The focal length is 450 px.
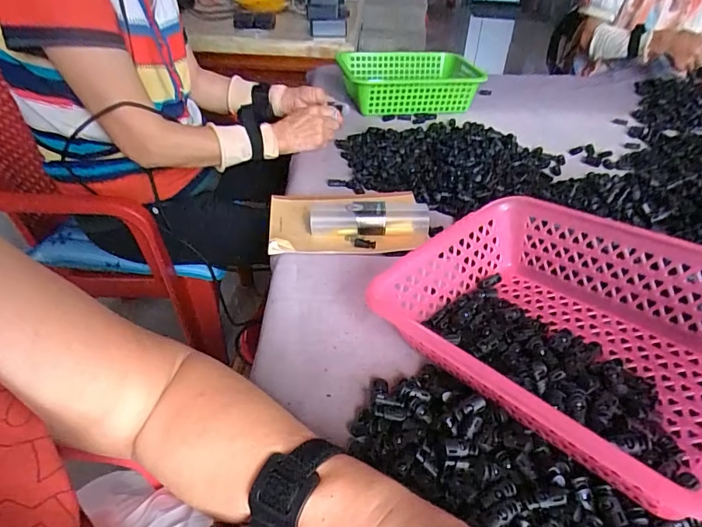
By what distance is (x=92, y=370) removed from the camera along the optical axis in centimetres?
26.8

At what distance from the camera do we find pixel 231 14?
6.730ft

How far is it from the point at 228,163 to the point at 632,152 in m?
0.753

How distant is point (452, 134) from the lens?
82.1 centimetres

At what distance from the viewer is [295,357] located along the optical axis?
0.426 metres

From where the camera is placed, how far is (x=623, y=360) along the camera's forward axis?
369 mm

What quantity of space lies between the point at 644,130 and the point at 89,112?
40.94 inches

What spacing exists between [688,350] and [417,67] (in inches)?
36.65

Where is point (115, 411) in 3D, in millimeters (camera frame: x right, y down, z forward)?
(-150, 96, 288)

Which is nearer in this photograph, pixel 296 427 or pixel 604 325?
pixel 296 427

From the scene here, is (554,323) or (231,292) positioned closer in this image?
(554,323)

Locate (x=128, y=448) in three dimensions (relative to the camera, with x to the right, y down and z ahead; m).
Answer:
(-0.156, 0.131, 0.312)

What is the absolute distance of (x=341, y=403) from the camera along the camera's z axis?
0.386m

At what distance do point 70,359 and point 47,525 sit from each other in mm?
84

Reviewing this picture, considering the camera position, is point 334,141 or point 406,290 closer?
point 406,290

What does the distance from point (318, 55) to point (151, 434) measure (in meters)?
1.605

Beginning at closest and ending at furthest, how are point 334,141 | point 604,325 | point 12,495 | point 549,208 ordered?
point 12,495, point 604,325, point 549,208, point 334,141

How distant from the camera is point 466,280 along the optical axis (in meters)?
0.475

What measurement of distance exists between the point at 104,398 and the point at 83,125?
57.8cm

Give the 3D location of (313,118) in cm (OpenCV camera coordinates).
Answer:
(-6.3, -25.0, 83.9)

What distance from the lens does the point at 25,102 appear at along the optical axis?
74.0 centimetres

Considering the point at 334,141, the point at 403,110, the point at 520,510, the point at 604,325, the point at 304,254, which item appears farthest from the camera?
the point at 403,110

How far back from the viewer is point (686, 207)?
517 mm
